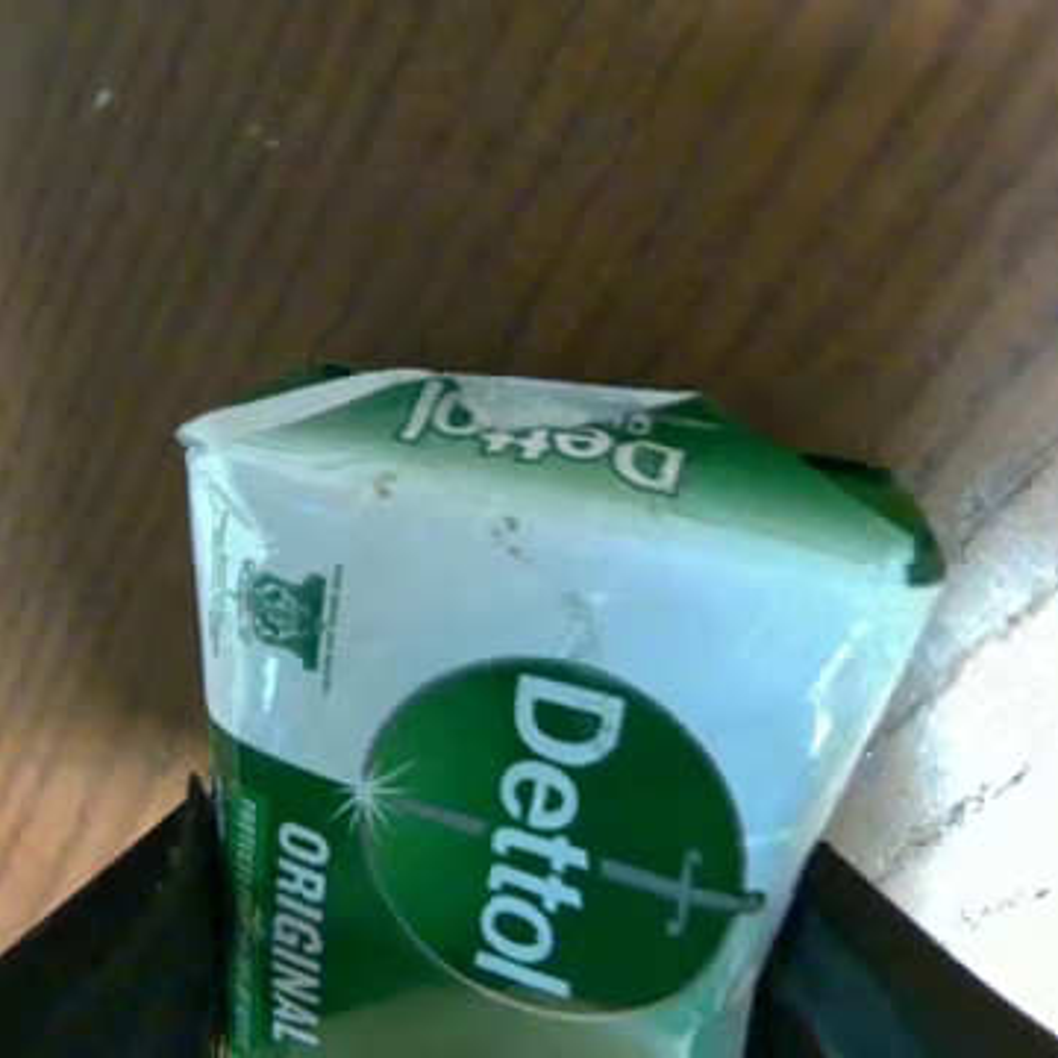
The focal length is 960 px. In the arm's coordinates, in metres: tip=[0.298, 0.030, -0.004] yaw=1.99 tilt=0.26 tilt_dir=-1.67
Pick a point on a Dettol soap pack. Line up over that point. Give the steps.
Dettol soap pack: pixel (521, 794)
Where the gripper would land: (480, 874)
Offset right in the image ≈ 0.008 m
Offset up in the image ≈ 0.022 m
Image right, in the arm's axes = (cos(yaw), sin(yaw)) = (cos(1.99), sin(1.99)) = (-0.407, 0.913)
Image up, in the arm's axes = (-sin(yaw), cos(yaw)) = (-0.913, -0.407)
Move = offset right × image right + offset up × image up = 0.008 × (-0.407, 0.913) + 0.022 × (-0.913, -0.407) = (-0.023, -0.002) m
New position = tip + move = (0.298, 0.030) + (-0.023, -0.002) = (0.275, 0.028) m
Length of the move = √((-0.023)² + (-0.002)²) = 0.023 m
Lined up already (within 0.02 m)? 0.023 ≥ 0.02, so no
